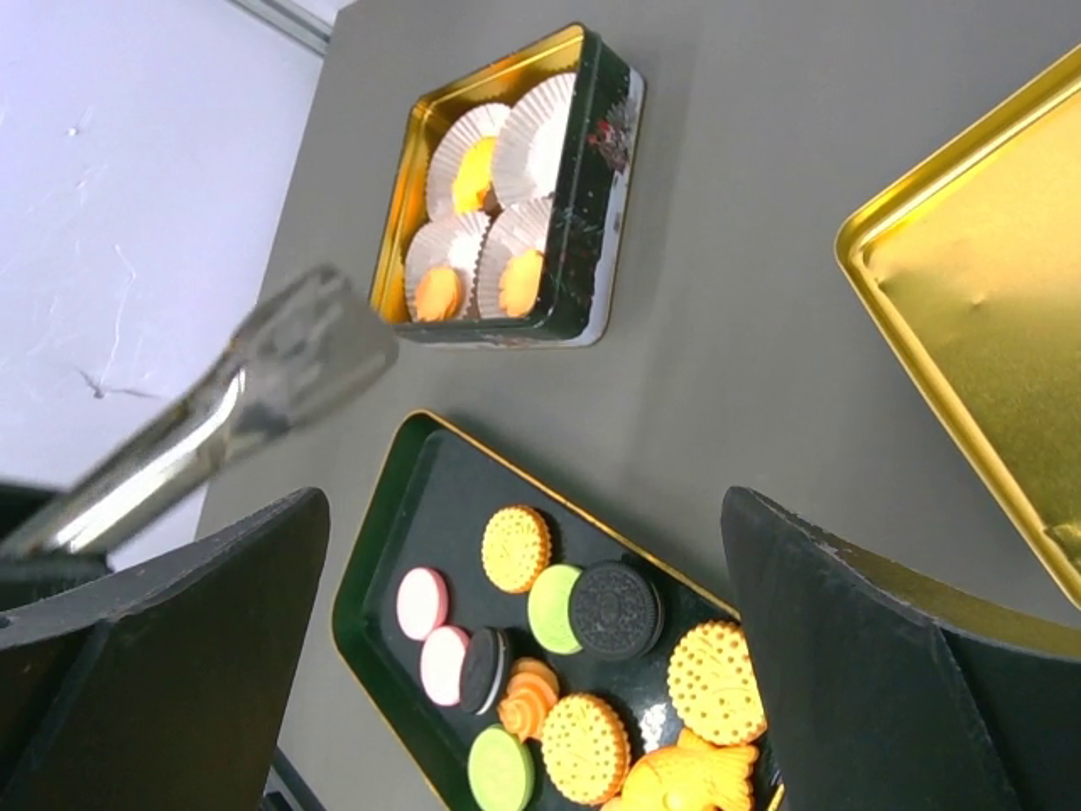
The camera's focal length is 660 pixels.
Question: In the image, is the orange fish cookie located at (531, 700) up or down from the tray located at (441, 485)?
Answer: Down.

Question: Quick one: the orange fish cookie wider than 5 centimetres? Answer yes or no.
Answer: No.

